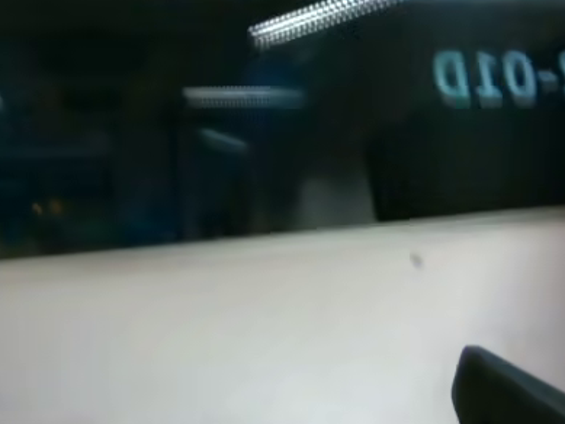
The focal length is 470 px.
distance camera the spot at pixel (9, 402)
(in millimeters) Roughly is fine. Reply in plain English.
The spot at pixel (9, 402) sits about 553 millimeters away.
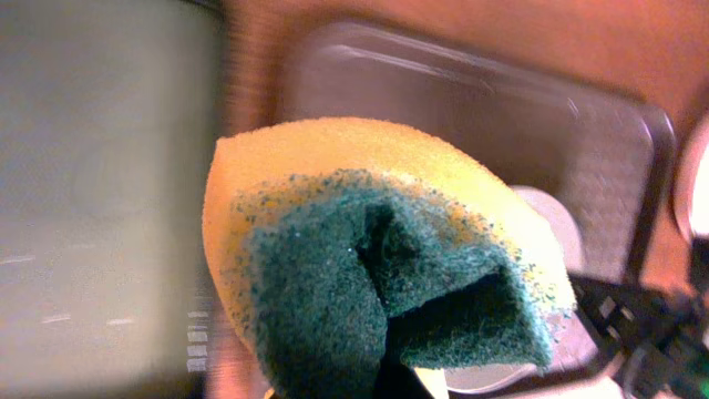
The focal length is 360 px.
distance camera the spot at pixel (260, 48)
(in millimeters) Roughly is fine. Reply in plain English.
The spot at pixel (260, 48) sits about 225 millimeters away.
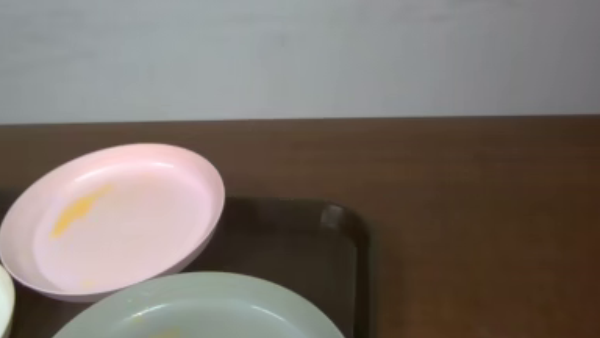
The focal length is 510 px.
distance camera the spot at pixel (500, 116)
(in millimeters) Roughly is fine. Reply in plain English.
The spot at pixel (500, 116) sits about 614 millimeters away.
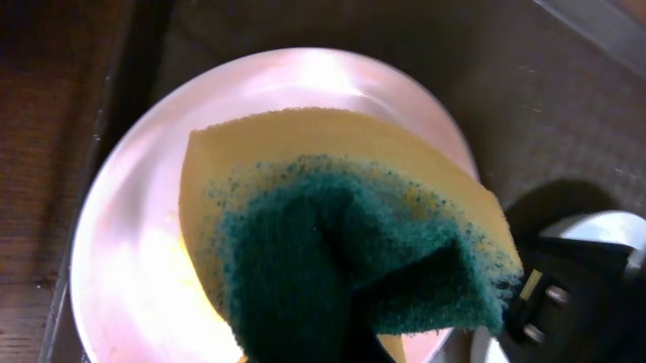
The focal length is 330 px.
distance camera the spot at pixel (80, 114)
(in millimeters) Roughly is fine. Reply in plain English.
The spot at pixel (80, 114) sits about 125 millimeters away.
